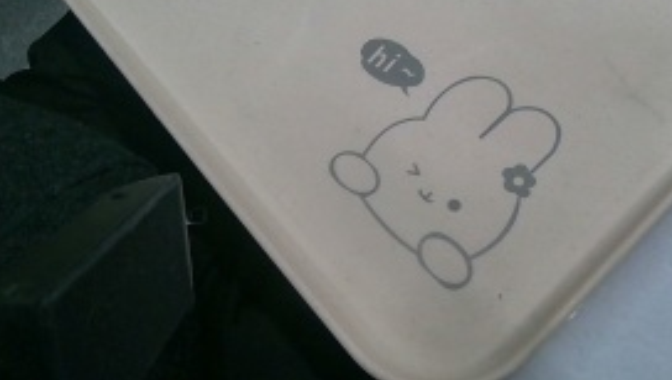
Give the 3D distance separating point (337, 55) and point (641, 80).
Approx. 11.9 cm.

Is point (223, 122) more than 30 cm from where the picture was taken? Write 1 for yes and 0 for no.
0

So which is further, point (483, 324) or point (337, 55)?
Point (337, 55).

Tell me which of point (552, 285) and point (179, 87) is more distant from the lens.
Point (179, 87).

Let me know whether point (470, 255) is farther from the camera than 10 cm. Write 1 for yes and 0 for no.
1

